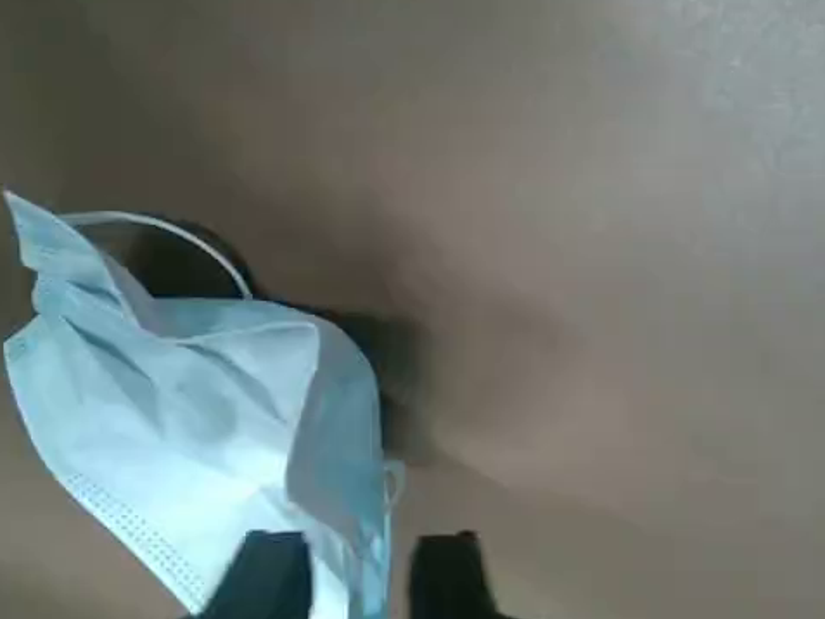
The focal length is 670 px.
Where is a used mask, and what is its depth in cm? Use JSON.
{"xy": [199, 422], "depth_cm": 19.9}
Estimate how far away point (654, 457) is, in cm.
19.7
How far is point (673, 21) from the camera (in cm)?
13.8
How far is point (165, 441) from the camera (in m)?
0.204
